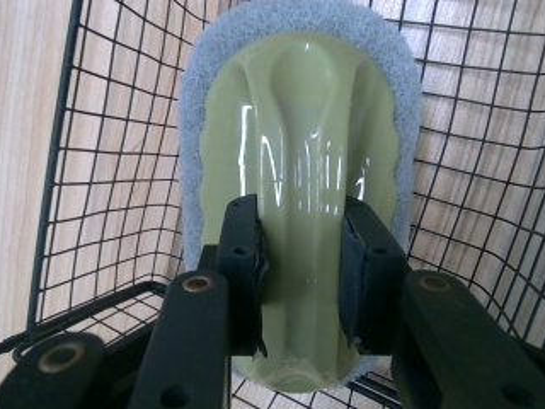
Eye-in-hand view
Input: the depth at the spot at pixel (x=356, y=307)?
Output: 8.1 centimeters.
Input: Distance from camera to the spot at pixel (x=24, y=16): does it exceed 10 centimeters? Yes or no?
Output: Yes.
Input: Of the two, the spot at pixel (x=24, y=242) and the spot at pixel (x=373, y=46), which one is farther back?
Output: The spot at pixel (x=24, y=242).
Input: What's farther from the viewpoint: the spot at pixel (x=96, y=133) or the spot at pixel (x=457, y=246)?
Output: The spot at pixel (x=96, y=133).
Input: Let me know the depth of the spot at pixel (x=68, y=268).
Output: 23.3 centimeters.
